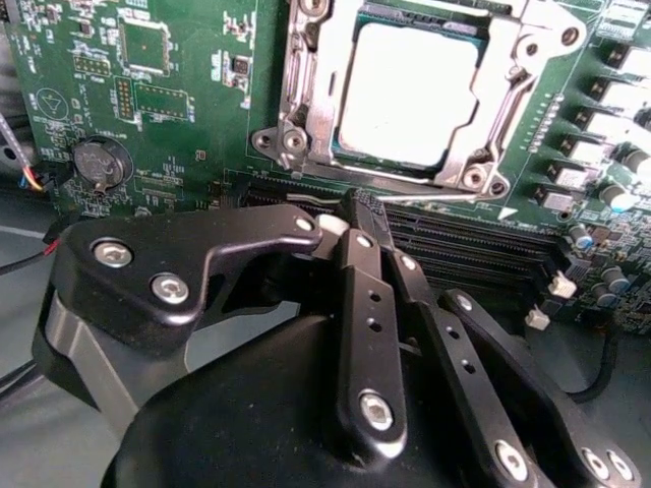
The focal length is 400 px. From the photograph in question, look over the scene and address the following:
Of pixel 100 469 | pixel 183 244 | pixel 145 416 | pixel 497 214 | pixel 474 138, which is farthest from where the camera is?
pixel 497 214

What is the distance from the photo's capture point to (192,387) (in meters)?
0.064

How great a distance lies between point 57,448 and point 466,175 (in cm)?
16.6

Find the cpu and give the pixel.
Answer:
[407,97]

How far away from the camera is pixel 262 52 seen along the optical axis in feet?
0.455

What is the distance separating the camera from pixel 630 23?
0.124 metres

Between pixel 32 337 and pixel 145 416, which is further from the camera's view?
pixel 32 337

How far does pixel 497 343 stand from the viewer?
106 mm

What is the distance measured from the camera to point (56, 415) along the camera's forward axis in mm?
132

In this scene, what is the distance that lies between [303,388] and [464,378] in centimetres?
3.3

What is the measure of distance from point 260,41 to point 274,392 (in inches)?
4.61

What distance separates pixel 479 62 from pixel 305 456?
12.4 cm

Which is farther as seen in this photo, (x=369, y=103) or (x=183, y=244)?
(x=369, y=103)

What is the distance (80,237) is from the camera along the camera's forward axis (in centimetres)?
7.3

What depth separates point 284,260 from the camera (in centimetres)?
11.0

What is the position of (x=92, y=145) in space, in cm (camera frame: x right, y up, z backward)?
(-9.3, 3.8, -15.9)

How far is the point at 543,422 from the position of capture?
0.089 m

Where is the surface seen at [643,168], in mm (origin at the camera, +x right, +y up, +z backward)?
(115, 27, -143)
